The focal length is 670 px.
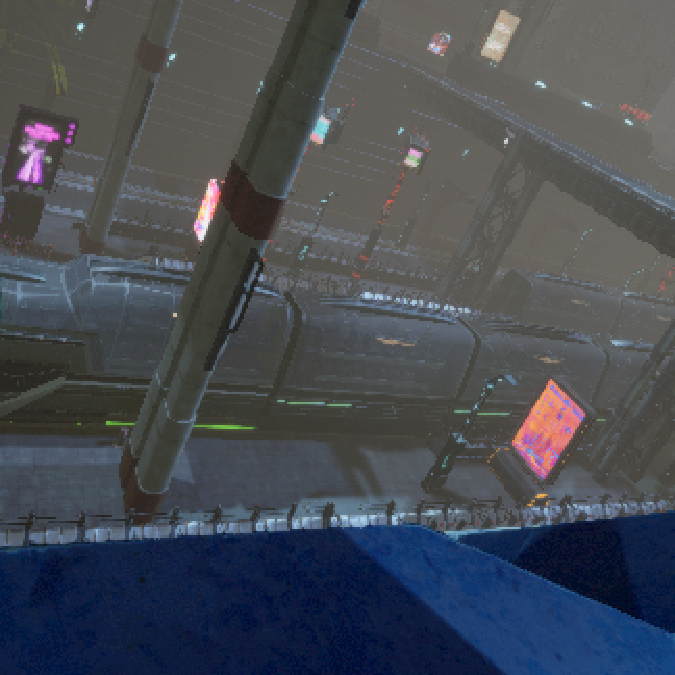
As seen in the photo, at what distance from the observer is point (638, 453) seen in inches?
1243

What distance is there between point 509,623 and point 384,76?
155 feet

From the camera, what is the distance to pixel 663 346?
1145 inches

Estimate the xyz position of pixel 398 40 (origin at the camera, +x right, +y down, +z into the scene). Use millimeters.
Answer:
(5377, -26018, 54560)

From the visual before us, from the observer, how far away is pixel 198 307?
16805mm

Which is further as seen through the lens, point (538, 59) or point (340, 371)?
point (538, 59)

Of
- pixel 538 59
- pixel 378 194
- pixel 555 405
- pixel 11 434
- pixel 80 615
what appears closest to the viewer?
pixel 80 615

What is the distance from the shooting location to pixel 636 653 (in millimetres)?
1266

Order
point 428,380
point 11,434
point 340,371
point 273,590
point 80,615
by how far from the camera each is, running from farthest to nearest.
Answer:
point 428,380 > point 340,371 > point 11,434 > point 273,590 > point 80,615

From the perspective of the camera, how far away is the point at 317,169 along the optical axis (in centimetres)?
4695

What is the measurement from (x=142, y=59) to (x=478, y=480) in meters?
21.5

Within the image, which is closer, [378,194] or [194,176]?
[194,176]

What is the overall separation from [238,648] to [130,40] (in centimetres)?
4189

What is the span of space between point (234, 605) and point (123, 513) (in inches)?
782

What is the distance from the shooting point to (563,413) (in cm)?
3198

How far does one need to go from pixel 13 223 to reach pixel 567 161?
2617cm

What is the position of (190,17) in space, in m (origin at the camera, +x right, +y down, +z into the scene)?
(-8.84, -19.24, 37.09)

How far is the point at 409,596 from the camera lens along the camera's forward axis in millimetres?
1151

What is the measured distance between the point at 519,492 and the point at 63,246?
72.0 feet

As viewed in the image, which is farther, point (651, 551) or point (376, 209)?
point (376, 209)

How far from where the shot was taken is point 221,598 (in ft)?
3.28

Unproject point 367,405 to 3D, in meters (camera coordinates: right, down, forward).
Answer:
(1.12, 2.30, 26.06)

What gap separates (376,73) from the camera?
145 feet
